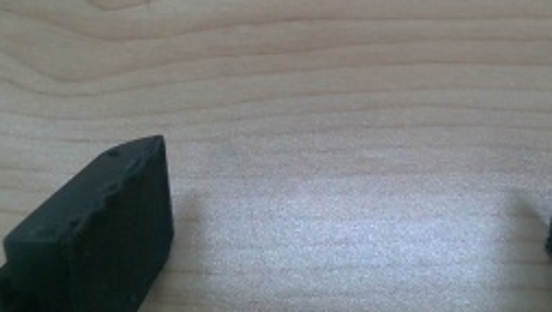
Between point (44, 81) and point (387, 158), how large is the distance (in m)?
0.09

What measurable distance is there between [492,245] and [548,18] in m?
0.07

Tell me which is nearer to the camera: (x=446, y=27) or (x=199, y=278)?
(x=199, y=278)

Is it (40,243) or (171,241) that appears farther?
(171,241)

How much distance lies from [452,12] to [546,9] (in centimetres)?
2.8

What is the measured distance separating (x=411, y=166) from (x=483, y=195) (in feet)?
0.06

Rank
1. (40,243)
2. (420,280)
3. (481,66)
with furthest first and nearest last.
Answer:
(481,66) → (420,280) → (40,243)

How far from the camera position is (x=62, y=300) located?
0.211ft

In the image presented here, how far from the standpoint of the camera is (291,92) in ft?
0.40

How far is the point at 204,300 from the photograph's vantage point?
0.10 meters

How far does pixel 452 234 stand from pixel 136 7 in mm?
105

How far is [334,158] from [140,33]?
6.5 cm

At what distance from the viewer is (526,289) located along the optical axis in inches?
3.82

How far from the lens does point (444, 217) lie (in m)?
0.10

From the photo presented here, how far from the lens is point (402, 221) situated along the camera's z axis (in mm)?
105

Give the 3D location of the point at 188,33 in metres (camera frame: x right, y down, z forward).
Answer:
(-0.024, -0.034, 0.133)

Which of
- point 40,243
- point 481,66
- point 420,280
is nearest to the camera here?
point 40,243

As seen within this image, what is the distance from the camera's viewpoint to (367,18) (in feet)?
0.43

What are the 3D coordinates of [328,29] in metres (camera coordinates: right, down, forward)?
(0.015, -0.035, 0.130)

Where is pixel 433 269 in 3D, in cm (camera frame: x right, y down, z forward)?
(3.4, 2.4, 10.0)

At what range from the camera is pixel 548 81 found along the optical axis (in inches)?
4.65

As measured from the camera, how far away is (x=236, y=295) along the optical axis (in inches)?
4.00

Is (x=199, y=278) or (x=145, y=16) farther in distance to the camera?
(x=145, y=16)
